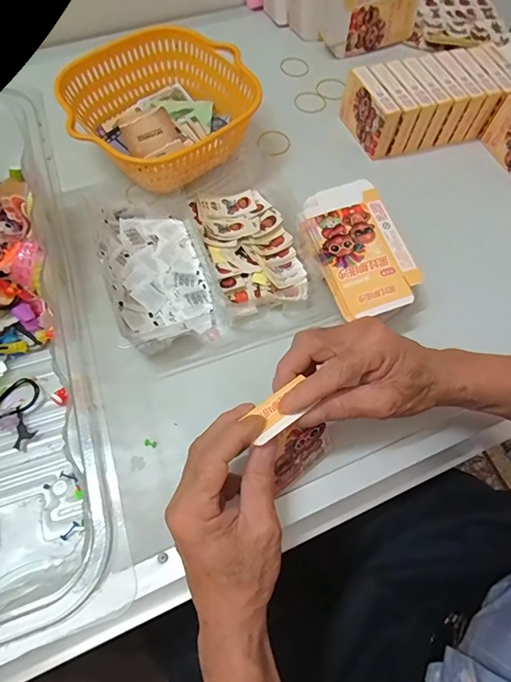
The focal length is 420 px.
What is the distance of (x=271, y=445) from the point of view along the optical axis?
1.038ft

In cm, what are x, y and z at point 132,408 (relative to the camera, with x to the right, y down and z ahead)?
(-11.5, 6.3, 39.8)

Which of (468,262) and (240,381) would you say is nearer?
(240,381)

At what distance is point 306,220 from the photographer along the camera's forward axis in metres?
0.434

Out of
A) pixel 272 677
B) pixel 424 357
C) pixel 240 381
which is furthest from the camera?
pixel 240 381

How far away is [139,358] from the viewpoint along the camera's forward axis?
1.357 feet

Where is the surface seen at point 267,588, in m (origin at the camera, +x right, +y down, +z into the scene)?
(0.008, 0.165, 0.284)

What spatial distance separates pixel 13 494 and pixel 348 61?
2.427ft

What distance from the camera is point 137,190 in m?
0.513

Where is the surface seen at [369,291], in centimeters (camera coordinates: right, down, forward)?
(10.9, -4.7, 40.8)

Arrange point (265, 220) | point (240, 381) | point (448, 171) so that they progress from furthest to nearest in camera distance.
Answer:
point (448, 171)
point (265, 220)
point (240, 381)

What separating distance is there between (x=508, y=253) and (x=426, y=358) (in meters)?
0.350

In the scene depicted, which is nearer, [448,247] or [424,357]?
[424,357]

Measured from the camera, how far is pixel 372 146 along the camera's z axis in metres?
0.551

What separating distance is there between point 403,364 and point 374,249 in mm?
156

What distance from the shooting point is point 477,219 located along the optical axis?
58.7cm

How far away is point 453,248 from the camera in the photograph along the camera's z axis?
0.616 m

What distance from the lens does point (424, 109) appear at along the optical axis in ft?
1.696

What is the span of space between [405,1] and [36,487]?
2.662ft

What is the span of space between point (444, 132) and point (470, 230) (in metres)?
0.135

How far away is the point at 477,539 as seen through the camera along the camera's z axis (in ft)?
1.393

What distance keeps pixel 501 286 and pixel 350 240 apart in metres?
0.305

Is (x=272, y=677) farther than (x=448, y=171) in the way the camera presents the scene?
No
